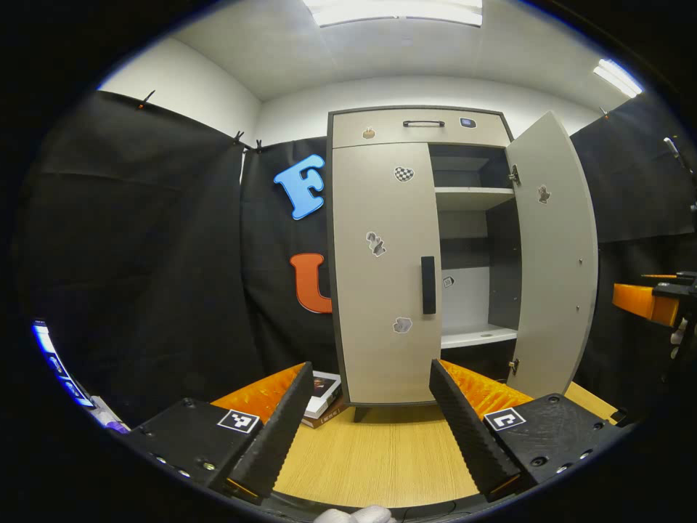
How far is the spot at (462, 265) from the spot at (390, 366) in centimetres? 46.3 centimetres.
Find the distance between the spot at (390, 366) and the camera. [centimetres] 53.4 centimetres.
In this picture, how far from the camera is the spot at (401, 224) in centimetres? 51.5 centimetres.
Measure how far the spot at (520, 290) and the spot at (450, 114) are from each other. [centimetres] 59.6 centimetres.
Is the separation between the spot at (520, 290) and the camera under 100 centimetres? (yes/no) Yes.
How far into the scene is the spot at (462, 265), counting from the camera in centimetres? 74.0 centimetres.
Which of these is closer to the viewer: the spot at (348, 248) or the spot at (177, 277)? The spot at (348, 248).
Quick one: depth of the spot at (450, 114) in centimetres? 48.6 centimetres.
